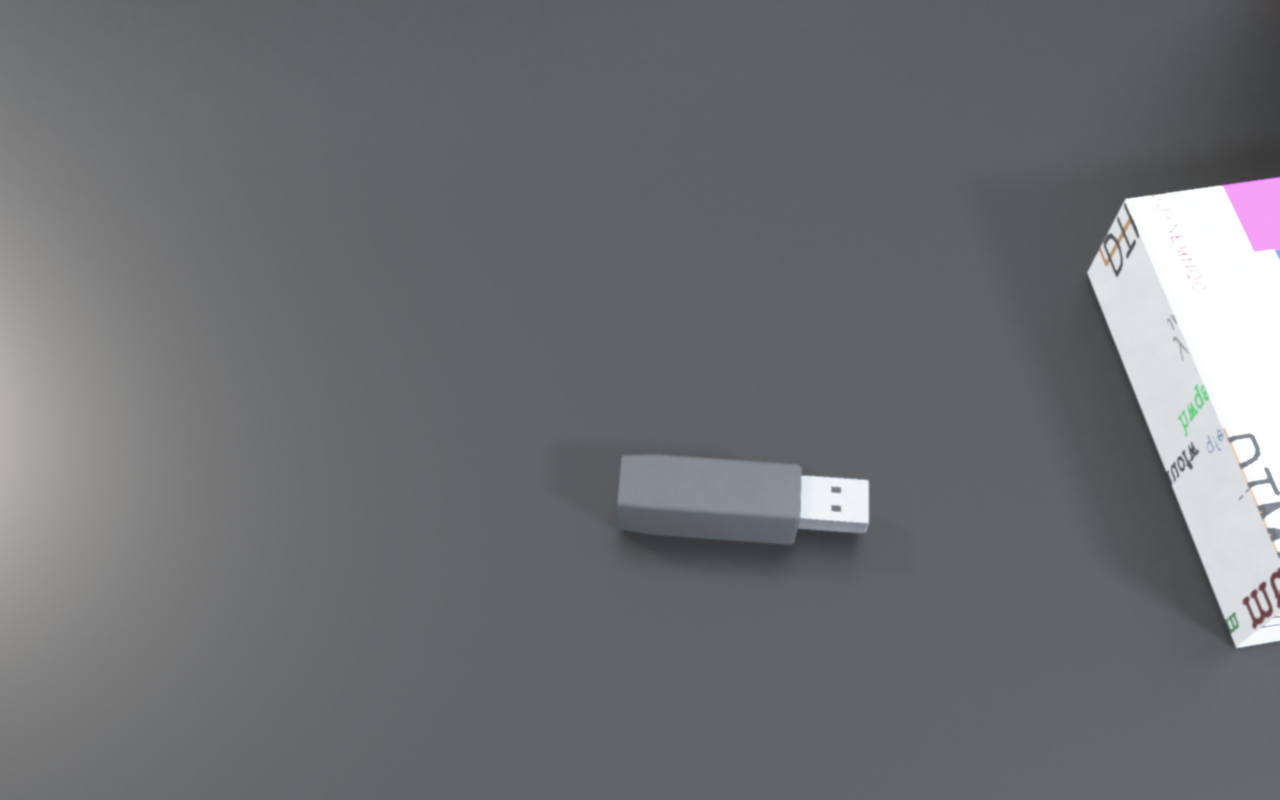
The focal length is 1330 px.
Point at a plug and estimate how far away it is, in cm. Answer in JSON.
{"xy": [734, 499], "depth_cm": 22.7}
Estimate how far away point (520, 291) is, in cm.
26.3
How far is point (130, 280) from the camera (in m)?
0.26
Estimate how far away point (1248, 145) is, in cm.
28.0
